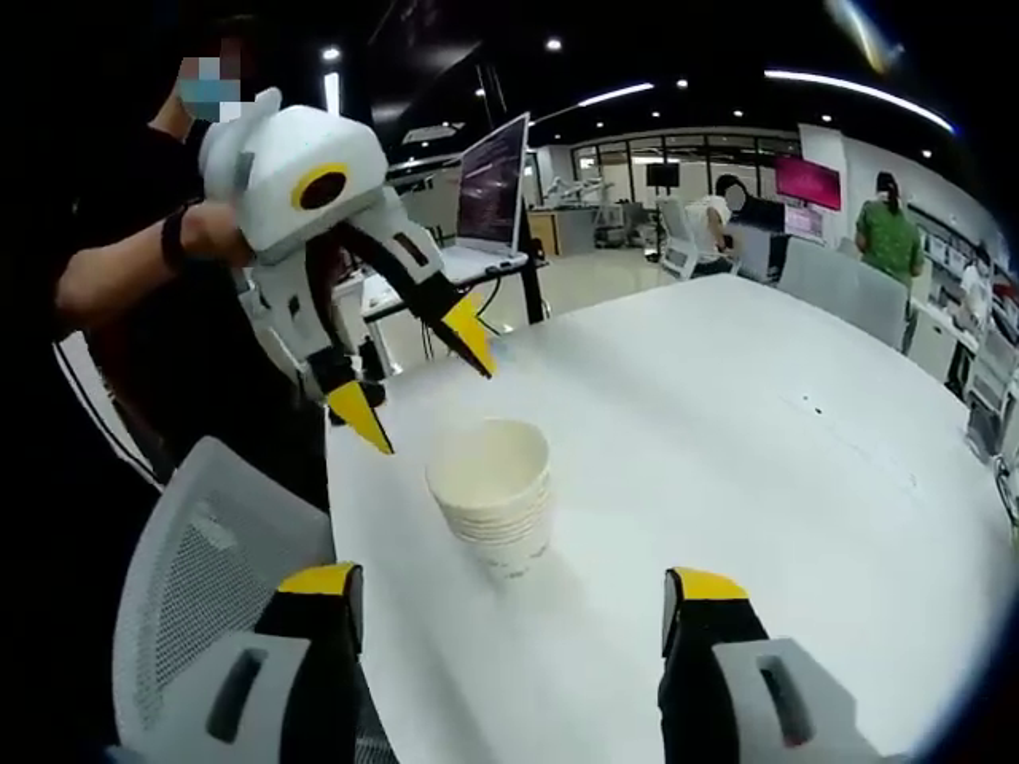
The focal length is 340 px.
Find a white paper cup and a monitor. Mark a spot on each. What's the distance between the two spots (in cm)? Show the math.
White paper cup: at (486, 473), depth ≈ 19.4 cm
Monitor: at (494, 163), depth ≈ 48.6 cm
Offset across the image ≈ 48.2 cm
Depth offset = 48.6 - 19.4 = 29.2 cm
Distance = sqrt(offset across the image^2 + depth offset^2) = sqrt(48.2^2 + 29.2^2) = 56.4 cm
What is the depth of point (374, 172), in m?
0.12
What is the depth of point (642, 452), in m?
0.34
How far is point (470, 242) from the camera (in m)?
0.65
